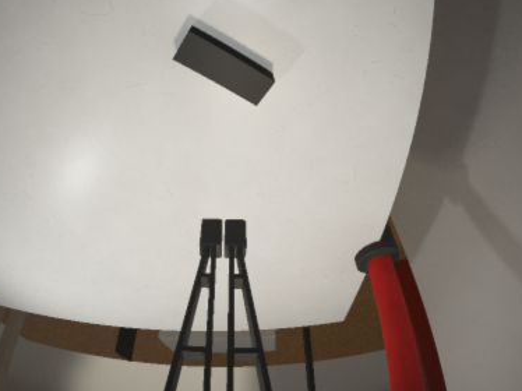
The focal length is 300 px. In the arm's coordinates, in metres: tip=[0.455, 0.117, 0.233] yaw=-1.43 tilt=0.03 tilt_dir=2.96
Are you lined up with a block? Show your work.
Block: at (224, 66)
Spot straight below the gripper: (230, 74)
Error right in the picture ≈ -0.007 m
Error up in the picture ≈ 0.009 m
Picture right, in the arm's axes = (cos(yaw), sin(yaw)) = (cos(-1.43), sin(-1.43)) = (0.140, -0.990)
Picture up, in the arm's axes = (-sin(yaw), cos(yaw)) = (0.990, 0.140)
Move = error right × picture right + error up × picture up = -0.007 × (0.140, -0.990) + 0.009 × (0.990, 0.140) = (0.008, 0.008) m
Goal = tip + move = (0.455, 0.117) + (0.008, 0.008) = (0.463, 0.125) m
Length of the move = √(0.008² + 0.008²) = 0.011 m
Lined up (within 0.02 m)? 0.011 < 0.02, so yes
